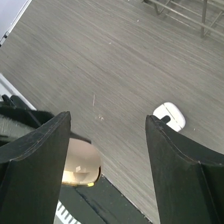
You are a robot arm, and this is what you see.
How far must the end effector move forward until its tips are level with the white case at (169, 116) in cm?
around 11.9 cm
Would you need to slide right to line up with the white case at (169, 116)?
yes
